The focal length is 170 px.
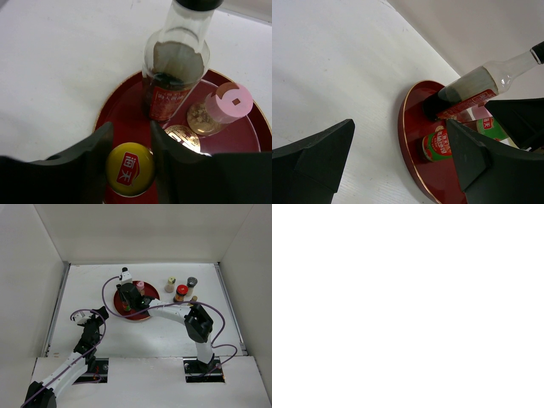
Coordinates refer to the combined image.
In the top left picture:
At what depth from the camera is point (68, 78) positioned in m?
0.338

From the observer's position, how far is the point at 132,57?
352mm

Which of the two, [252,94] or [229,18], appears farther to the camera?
[229,18]

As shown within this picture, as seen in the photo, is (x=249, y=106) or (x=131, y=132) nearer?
(x=249, y=106)

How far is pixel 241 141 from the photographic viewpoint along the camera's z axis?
29.3cm

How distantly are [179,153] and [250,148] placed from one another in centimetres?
28.2

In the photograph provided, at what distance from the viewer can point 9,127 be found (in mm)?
308

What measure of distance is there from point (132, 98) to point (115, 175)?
223 mm

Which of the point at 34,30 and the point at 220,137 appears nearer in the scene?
the point at 220,137

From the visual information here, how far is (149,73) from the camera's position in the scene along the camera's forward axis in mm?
161

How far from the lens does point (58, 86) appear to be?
1.093 ft

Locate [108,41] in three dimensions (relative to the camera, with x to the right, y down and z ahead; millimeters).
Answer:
(-63, -136, 366)

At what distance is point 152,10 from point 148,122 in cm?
26.9

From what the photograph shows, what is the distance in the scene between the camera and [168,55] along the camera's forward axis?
0.138m

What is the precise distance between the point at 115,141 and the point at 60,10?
0.337 metres

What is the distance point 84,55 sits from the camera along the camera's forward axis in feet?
1.165

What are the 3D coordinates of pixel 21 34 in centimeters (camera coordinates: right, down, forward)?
(-26.3, -15.6, 37.5)
